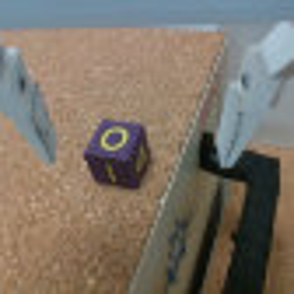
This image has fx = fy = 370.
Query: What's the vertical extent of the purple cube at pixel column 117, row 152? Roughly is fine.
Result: 35 mm
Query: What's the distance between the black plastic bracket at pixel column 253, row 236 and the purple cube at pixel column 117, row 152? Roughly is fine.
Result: 137 mm
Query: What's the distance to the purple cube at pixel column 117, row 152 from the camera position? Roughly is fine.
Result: 250 mm
